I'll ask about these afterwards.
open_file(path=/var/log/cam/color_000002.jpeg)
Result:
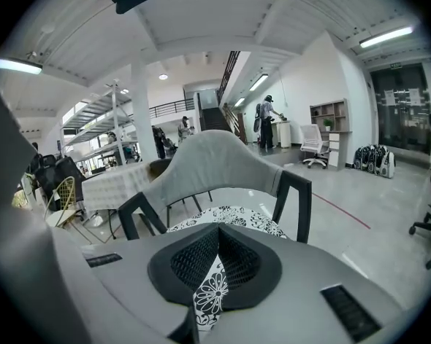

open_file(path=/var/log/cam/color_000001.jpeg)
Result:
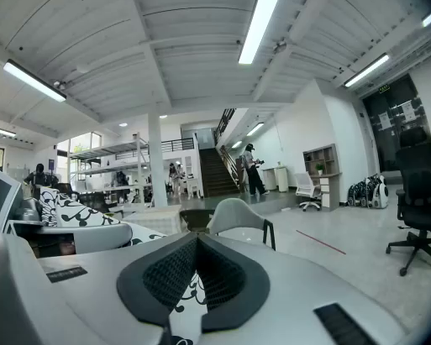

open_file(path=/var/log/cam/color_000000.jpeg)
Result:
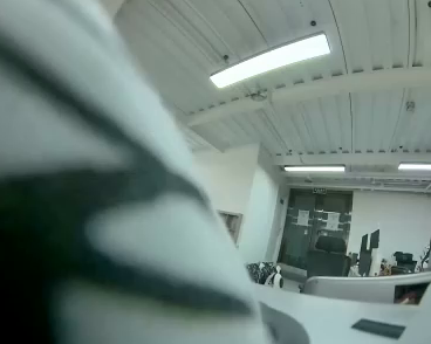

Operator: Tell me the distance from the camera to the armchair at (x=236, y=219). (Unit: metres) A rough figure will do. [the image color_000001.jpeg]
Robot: 1.1 meters
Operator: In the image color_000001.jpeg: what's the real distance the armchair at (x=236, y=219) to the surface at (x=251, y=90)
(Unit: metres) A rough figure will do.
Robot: 2.8 meters
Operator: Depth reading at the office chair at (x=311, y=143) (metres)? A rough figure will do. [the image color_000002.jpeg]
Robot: 1.6 meters
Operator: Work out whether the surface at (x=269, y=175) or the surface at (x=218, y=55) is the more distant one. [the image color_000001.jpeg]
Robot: the surface at (x=269, y=175)
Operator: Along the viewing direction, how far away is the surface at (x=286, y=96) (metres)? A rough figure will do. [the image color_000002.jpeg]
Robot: 2.5 meters
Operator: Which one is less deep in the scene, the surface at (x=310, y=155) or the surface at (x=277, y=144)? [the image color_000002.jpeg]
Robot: the surface at (x=310, y=155)
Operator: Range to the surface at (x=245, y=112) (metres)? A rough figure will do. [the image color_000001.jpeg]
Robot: 3.2 meters
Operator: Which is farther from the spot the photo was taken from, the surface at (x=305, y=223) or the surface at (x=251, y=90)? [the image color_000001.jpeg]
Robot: the surface at (x=251, y=90)
